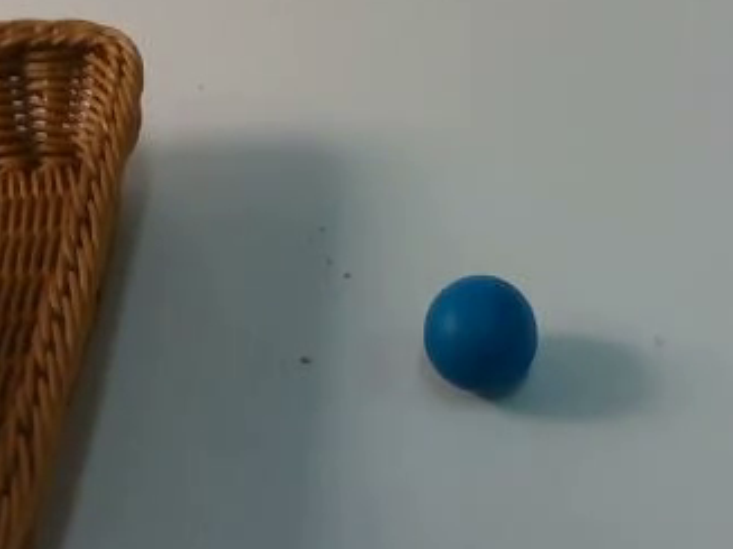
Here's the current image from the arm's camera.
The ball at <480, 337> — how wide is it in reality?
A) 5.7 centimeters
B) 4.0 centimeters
B
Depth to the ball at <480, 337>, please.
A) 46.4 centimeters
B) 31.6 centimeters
A
